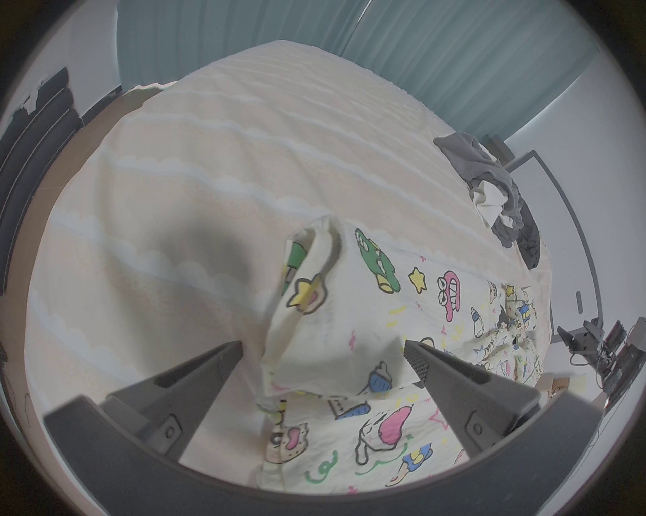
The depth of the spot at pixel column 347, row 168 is 17.7 centimetres.
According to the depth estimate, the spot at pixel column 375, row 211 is 16.7 centimetres from the camera.
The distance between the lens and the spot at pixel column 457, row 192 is 29.5 centimetres.
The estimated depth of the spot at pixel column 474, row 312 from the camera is 16.0 centimetres.
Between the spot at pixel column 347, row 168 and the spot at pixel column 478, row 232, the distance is 30.0 centimetres.
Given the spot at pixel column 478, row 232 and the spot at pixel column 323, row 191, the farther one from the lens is the spot at pixel column 478, row 232.
